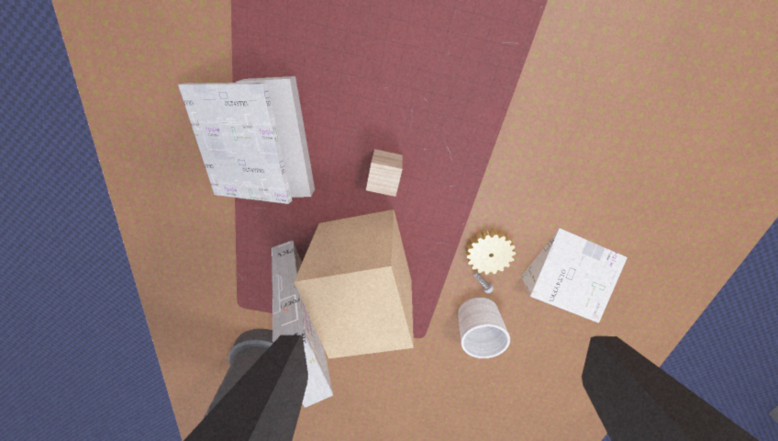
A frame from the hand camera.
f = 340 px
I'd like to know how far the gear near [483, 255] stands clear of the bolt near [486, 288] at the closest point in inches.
0.2
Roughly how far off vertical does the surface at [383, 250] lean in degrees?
0
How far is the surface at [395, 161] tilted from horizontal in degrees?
90
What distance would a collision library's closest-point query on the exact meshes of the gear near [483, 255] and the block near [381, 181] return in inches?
4.1
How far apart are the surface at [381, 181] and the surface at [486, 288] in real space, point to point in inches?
7.3
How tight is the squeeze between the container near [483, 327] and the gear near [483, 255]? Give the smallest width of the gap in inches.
1.8
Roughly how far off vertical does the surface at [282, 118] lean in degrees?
90
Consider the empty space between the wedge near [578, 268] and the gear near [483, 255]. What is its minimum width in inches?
1.1
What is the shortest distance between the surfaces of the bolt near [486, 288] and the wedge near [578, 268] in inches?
1.3
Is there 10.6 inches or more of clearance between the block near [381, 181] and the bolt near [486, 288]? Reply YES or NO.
NO.
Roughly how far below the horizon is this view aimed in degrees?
61
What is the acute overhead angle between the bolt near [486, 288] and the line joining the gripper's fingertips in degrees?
52
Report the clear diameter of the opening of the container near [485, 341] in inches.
1.9
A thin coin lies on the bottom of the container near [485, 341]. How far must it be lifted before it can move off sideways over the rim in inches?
1.6
